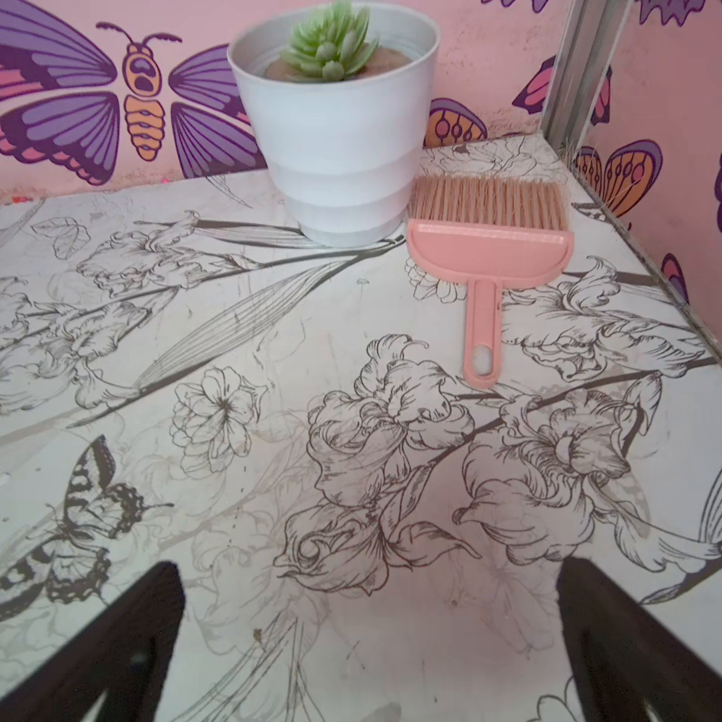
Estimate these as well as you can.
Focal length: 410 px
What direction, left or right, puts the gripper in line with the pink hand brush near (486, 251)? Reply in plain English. Relative to the gripper, the pink hand brush near (486, 251) is on the right.
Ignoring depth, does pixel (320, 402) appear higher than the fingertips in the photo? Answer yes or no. Yes.
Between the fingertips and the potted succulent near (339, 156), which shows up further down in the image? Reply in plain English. The fingertips are further down in the image.
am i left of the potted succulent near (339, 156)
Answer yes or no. no
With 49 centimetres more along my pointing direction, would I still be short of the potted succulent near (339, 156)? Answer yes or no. no
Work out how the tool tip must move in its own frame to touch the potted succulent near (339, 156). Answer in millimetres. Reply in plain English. Using the gripper's own axes, the move from the fingertips to the potted succulent near (339, 156) is 20 millimetres to the left, 78 millimetres up and 199 millimetres forward.
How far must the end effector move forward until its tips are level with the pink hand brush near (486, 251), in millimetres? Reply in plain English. The fingertips would draw even with the pink hand brush near (486, 251) after a forward move of 233 millimetres.
